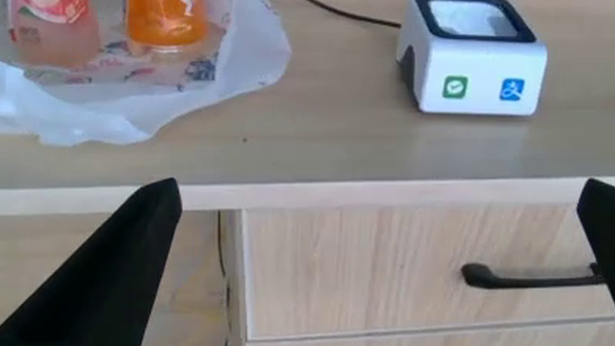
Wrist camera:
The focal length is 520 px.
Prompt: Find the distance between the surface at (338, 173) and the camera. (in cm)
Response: That's 34.5 centimeters.

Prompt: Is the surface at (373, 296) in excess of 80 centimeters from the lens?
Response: no

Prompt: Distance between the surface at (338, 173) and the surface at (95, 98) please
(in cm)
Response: Around 16.2 centimeters.

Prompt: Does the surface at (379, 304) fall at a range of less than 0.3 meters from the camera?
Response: no

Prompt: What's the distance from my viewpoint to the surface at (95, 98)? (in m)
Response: 0.345 meters, roughly.

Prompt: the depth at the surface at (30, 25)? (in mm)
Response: Approximately 443 millimeters.

